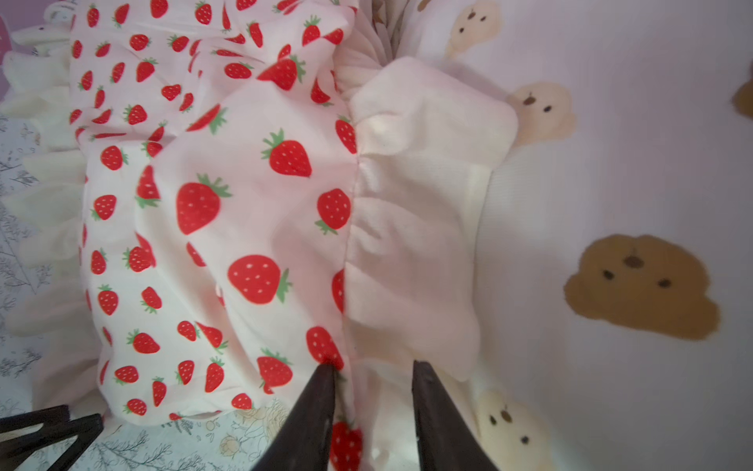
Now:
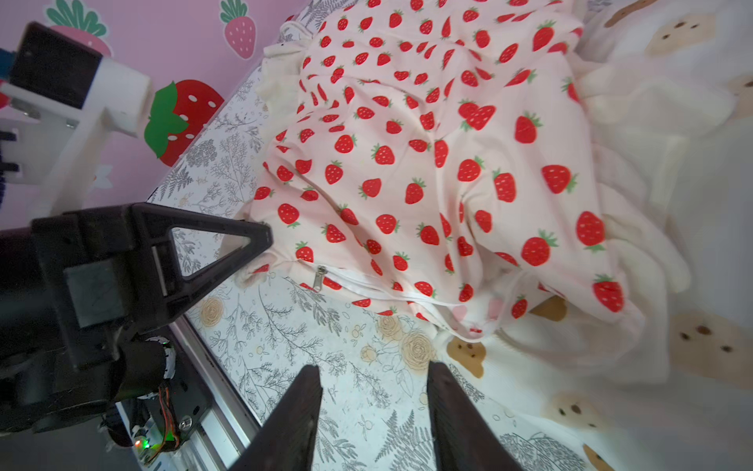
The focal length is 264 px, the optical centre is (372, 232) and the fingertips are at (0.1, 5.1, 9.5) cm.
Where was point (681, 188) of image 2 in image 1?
[482, 229]
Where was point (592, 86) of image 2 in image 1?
[371, 102]
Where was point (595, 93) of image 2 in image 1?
[374, 112]
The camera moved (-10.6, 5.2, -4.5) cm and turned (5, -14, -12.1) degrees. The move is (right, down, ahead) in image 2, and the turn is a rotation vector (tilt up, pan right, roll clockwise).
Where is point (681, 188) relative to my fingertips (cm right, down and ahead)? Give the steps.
Same point in image 1: (482, 229)
Lens distortion: small
Without the rotation = (482, 229) rotated by (-5, 14, 12.1) degrees = (564, 288)
Disparity in x = 564 − 681 = -117 px
Pixels from centre = 564 − 372 = 192 px
Depth = (focal length × move right − pixels from centre × move ahead) / disparity = (264 × (-10.6) − 192 × (-4.5)) / (-117) = (-2798.4 − (-864)) / (-117) = -1934.4 / (-117) = 16.5 cm
Right of the camera ≈ 19.4 cm
Down from the camera ≈ -2.6 cm
From the fingertips = (right, down, depth) − fingertips = (19.4, -2.6, 16.5) − (0.1, 5.1, 9.5) = (19.3, -7.7, 7.0) cm
Is that point where the fingertips would close? no
